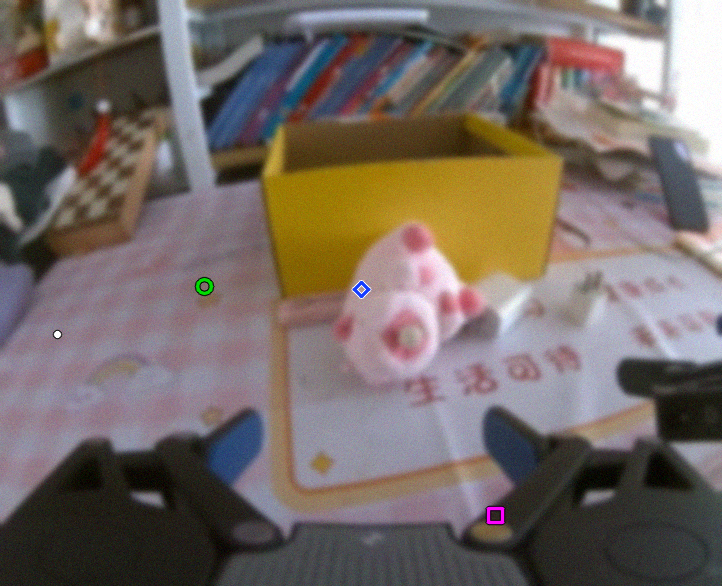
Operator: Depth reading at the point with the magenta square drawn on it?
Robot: The point with the magenta square drawn on it has a depth from the camera of 0.061 m.
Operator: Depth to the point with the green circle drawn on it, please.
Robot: The estimated depth of the point with the green circle drawn on it from the camera is 0.375 m.
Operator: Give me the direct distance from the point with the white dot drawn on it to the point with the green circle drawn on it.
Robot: Taking depth into account, the point with the white dot drawn on it and the point with the green circle drawn on it are 0.173 m apart.
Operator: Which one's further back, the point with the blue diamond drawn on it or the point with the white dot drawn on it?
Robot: In terms of distance to the camera, between the point with the blue diamond drawn on it and the point with the white dot drawn on it the larger belongs to the point with the white dot drawn on it.
